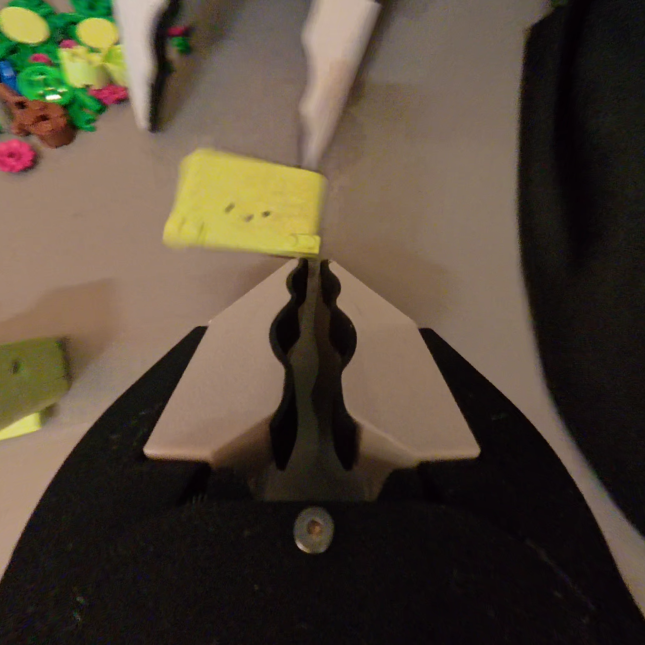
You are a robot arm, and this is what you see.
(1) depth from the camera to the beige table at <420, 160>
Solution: 17.3 centimeters
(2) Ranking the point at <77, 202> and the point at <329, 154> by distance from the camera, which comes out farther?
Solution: the point at <329, 154>
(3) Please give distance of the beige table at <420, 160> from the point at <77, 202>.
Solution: 16.3 centimeters
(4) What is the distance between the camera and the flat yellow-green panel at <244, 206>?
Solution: 14.3 centimeters
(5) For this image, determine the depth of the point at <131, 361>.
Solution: 13.9 centimeters
